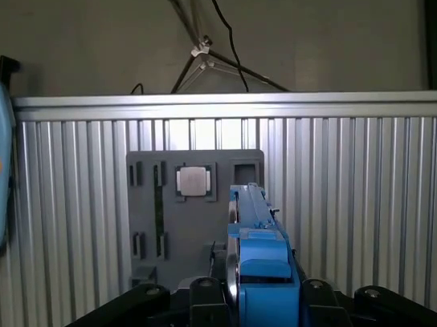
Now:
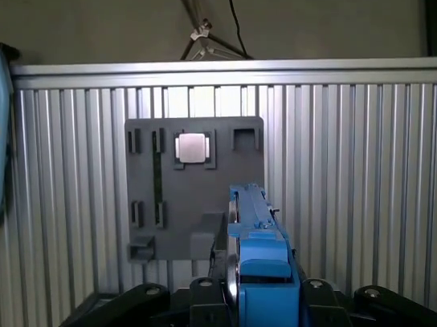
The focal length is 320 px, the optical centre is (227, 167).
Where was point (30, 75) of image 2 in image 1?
[32, 107]
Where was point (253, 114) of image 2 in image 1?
[254, 147]
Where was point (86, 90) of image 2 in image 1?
[88, 122]
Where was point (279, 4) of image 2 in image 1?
[279, 17]
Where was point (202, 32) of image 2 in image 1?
[202, 49]
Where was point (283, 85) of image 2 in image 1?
[284, 118]
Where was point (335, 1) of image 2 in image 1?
[335, 14]
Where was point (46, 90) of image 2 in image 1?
[48, 122]
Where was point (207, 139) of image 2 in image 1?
[208, 172]
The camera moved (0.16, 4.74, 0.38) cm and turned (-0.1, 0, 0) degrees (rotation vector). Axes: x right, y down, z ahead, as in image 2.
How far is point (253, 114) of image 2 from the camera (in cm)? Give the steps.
In image 1: (254, 147)
Lens distortion: small
Corrected for the turn = (254, 147) rotated by (0.1, 0, 0) degrees = (254, 146)
Disparity in y = 146 - 114 = 32 px
Pixels from centre = 146 - 167 = -21 px
Depth = (focal length * move down - pixels from centre * move ahead) / disparity = (320 * 4.74 - (-21) * 0.38) / 32 = (1516.8 - (-7.98)) / 32 = 1524.78 / 32 = 47.6 cm
